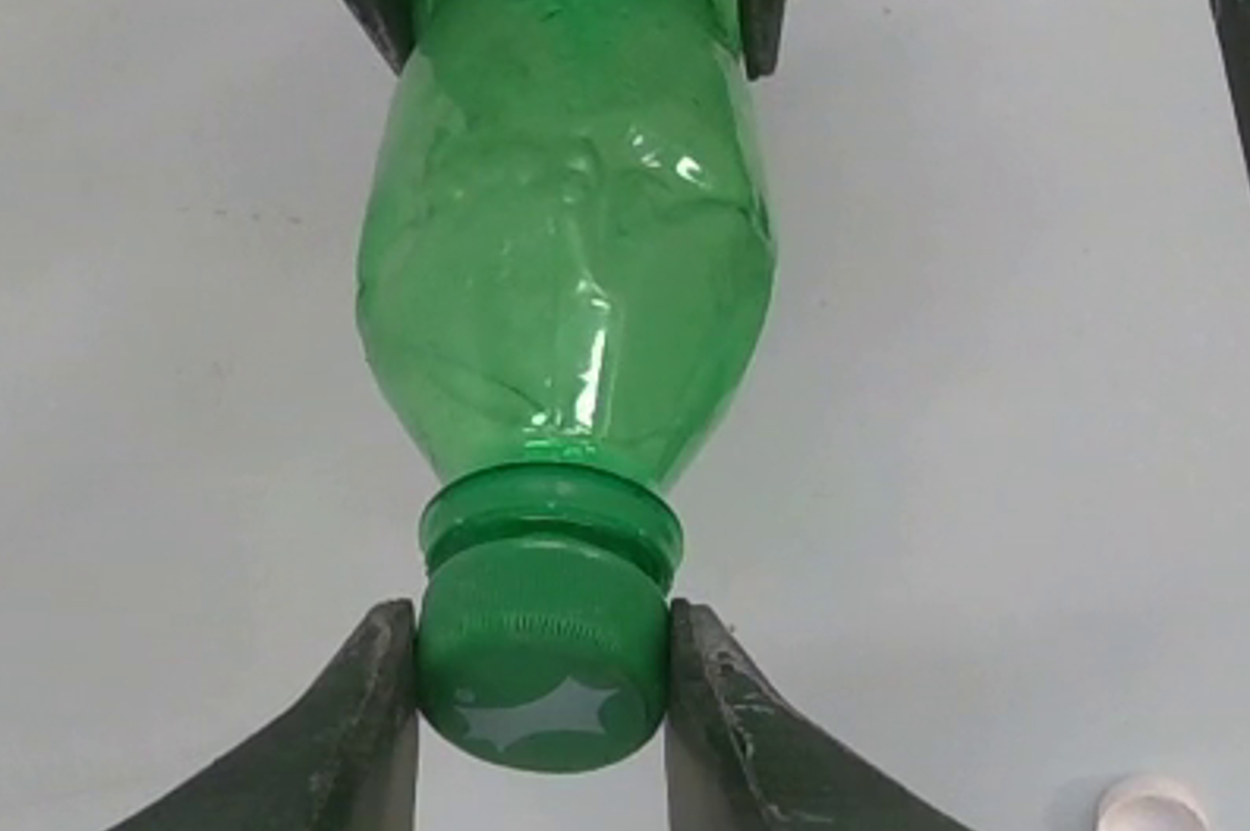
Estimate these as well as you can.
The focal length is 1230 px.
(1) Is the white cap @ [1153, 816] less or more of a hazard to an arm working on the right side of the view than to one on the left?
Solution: More
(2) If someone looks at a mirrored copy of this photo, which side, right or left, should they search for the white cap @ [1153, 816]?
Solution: Left
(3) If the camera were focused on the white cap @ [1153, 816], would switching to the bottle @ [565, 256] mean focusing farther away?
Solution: No
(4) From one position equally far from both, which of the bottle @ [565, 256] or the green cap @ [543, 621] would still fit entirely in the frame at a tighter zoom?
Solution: The green cap
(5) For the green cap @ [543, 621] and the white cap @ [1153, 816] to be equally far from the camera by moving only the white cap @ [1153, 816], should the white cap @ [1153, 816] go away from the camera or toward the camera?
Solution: Toward the camera
